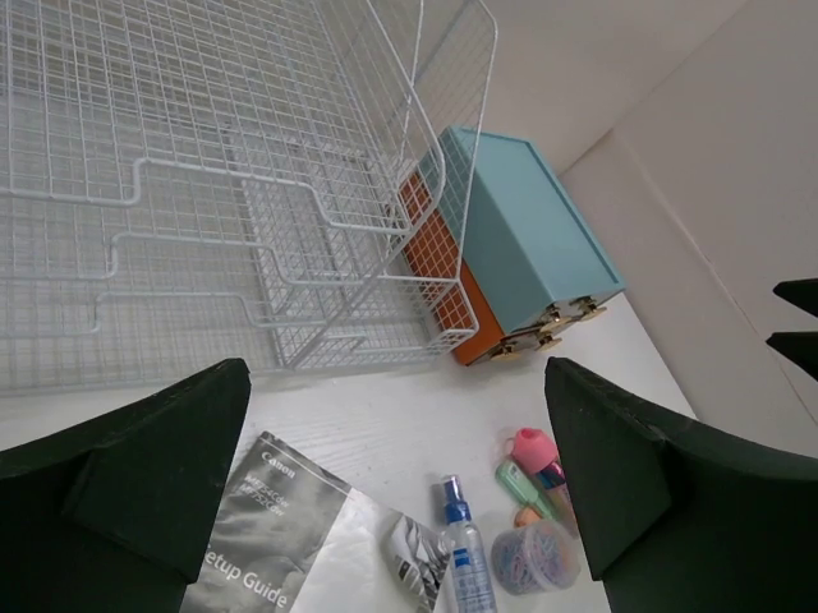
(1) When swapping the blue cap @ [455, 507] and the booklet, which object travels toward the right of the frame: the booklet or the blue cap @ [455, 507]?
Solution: The booklet
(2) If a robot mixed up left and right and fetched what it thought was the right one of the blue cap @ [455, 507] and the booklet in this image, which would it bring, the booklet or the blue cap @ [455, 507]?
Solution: The booklet
